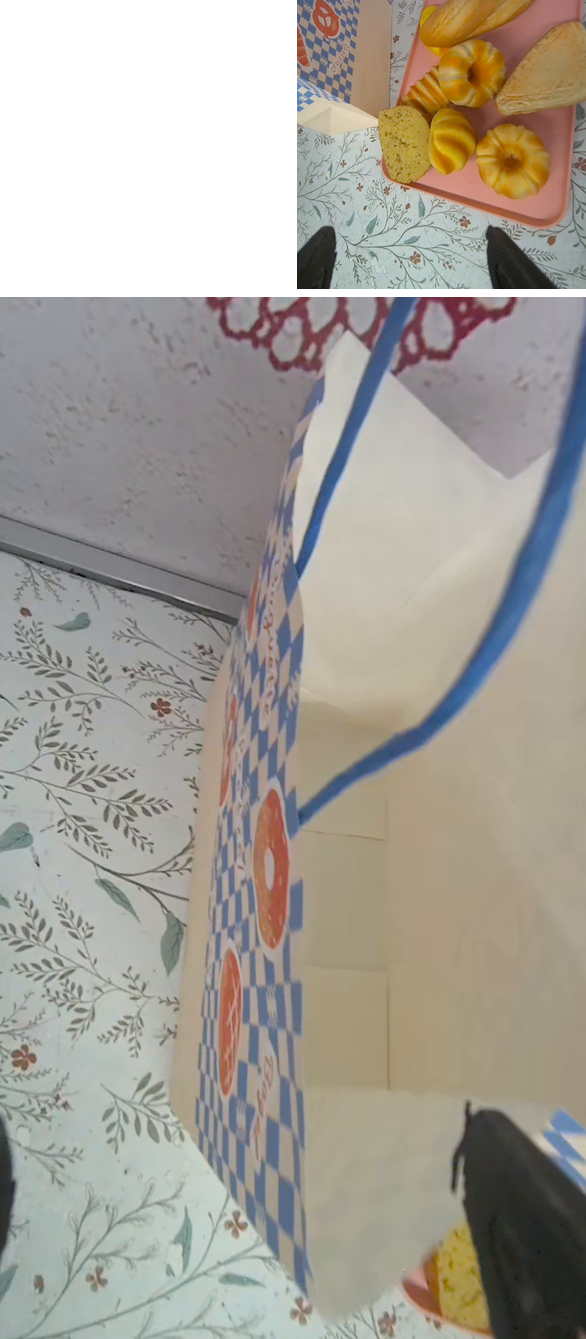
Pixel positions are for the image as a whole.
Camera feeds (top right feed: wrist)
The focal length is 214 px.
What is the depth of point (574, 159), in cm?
26.6
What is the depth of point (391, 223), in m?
0.34
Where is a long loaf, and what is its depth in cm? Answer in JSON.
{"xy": [478, 6], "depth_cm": 31.4}
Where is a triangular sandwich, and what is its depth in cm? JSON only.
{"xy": [550, 70], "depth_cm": 26.3}
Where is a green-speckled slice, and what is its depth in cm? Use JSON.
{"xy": [404, 143], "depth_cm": 32.9}
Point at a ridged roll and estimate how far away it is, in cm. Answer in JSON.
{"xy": [451, 140], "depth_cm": 27.0}
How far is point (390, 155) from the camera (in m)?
0.34
